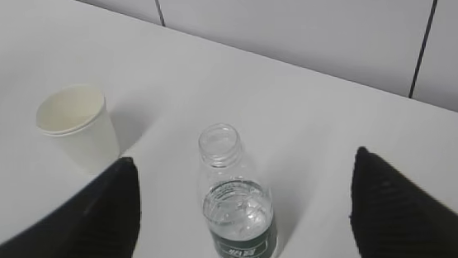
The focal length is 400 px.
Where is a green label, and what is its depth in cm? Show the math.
Position in the image: (252, 253)
Opposite edges: (217, 252), (276, 239)
Size in the image = √((276 - 217)² + (252 - 239)²) = 60 px
Real size ≈ 5.4 cm
Distance from the camera = focal length · real size / size in the image = 400 · 5.4 / 60 = 36.0 cm
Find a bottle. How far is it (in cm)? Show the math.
Position in the image: (237, 206)
Opposite edges: (200, 203), (270, 192)
Size in the image = √((270 - 200)² + (203 - 192)²) = 71 px
Real size ≈ 5.7 cm
Distance from the camera = focal length · real size / size in the image = 400 · 5.7 / 71 = 32.1 cm
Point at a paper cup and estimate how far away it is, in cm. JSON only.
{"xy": [72, 117], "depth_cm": 47.3}
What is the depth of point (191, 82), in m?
0.585
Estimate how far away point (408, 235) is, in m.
0.083
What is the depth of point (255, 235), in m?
0.324
